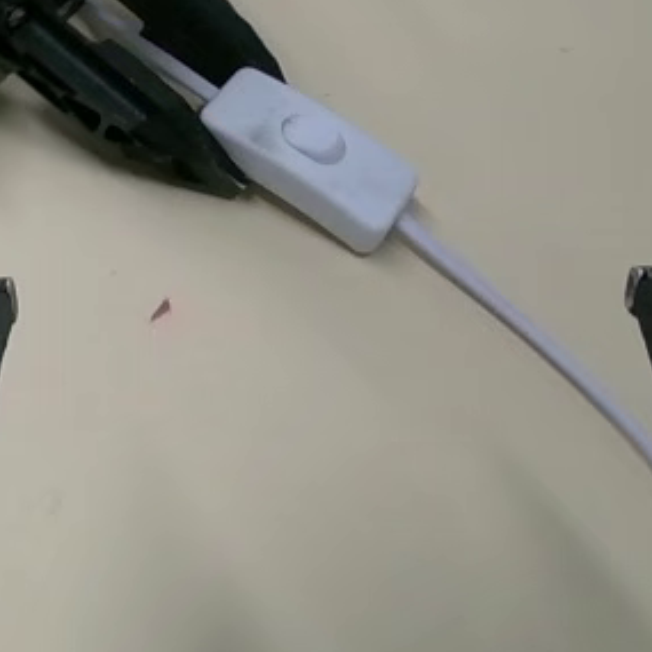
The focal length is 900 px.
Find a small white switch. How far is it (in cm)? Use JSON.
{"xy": [314, 136], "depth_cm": 23.5}
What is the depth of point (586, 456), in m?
0.21
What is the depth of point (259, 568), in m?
0.19
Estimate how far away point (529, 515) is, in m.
0.20
